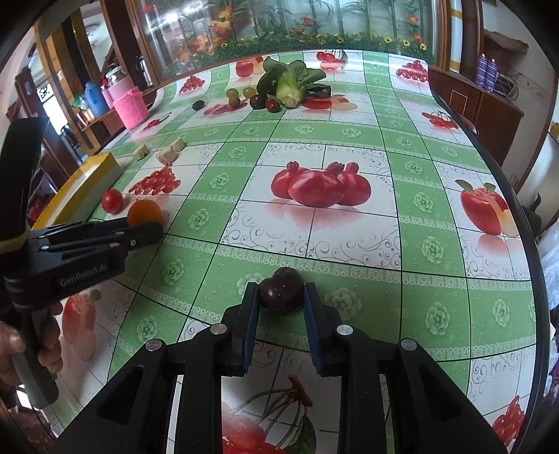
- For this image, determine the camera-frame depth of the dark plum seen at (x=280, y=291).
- 111 millimeters
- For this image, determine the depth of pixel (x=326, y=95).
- 301 millimeters
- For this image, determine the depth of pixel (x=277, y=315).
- 122 millimeters
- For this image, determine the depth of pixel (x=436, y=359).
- 86 millimeters
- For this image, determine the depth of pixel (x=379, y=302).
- 116 millimeters
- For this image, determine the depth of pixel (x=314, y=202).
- 170 millimeters
